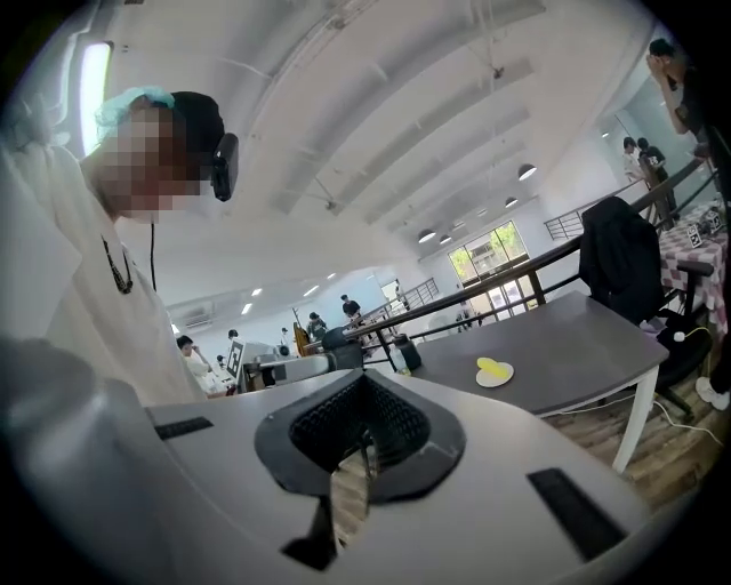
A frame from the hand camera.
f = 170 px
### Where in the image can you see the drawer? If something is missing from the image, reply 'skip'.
skip

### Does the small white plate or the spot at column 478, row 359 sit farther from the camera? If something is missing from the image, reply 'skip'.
the spot at column 478, row 359

